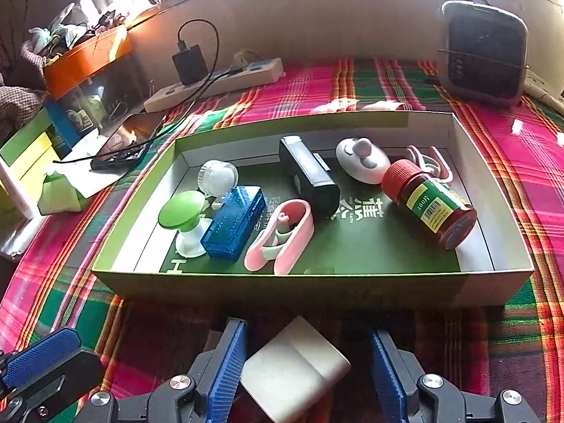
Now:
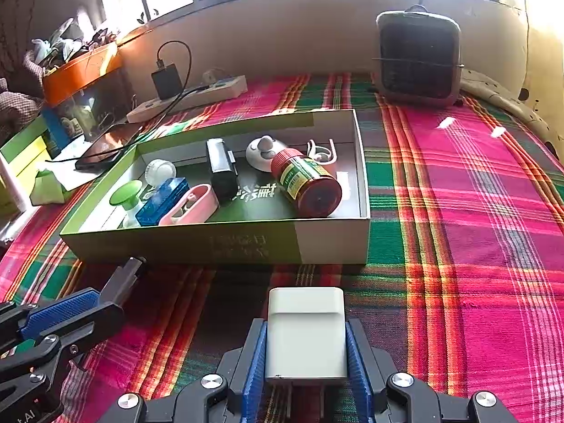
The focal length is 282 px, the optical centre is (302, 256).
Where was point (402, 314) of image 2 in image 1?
[540, 358]
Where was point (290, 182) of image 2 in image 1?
[426, 209]
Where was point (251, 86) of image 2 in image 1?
[288, 70]
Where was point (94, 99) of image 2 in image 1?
[103, 87]
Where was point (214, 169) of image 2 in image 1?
[314, 182]
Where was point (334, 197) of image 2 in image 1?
[469, 227]
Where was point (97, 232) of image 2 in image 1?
[157, 275]
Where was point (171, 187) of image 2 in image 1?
[243, 201]
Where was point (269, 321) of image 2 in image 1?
hidden
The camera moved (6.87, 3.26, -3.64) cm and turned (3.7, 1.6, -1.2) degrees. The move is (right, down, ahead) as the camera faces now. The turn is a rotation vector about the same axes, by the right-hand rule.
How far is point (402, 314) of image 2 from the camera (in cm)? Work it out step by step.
In image 1: (540, 358)
Lens distortion: too large to triangulate
Estimated depth ≈ 13.6 cm
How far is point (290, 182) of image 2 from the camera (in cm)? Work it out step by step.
In image 1: (426, 209)
Lens distortion: too large to triangulate
Estimated depth ≈ 17.4 cm
